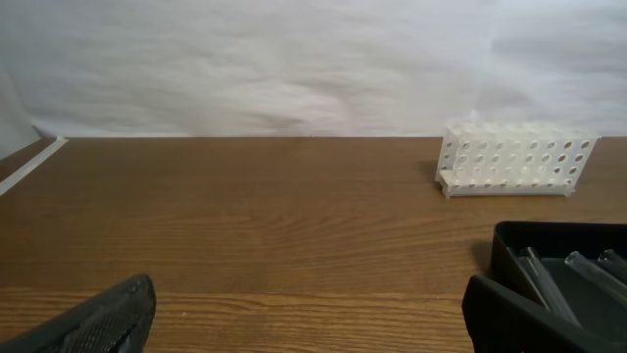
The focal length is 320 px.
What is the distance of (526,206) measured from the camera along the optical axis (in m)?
0.426

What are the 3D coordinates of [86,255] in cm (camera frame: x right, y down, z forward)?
(-25.2, 8.9, 36.0)

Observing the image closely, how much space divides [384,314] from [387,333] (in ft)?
0.063

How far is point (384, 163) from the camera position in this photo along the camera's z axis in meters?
0.542

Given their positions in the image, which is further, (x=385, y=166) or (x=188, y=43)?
(x=188, y=43)

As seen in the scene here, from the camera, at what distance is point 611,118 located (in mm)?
597

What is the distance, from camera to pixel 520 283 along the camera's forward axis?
274 millimetres

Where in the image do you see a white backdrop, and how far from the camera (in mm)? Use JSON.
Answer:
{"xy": [245, 68], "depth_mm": 590}

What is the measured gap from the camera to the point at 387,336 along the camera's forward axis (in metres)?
0.269

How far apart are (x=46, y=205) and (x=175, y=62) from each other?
318 mm

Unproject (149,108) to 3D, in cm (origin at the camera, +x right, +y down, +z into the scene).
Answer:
(-31.6, -13.9, 63.6)

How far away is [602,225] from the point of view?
32.1 cm

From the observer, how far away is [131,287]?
0.088 metres

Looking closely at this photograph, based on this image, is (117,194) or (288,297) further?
(117,194)

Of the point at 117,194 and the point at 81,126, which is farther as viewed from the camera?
the point at 81,126

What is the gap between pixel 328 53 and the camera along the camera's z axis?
0.571 metres

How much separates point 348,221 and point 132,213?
290mm

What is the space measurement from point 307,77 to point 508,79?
0.369 metres
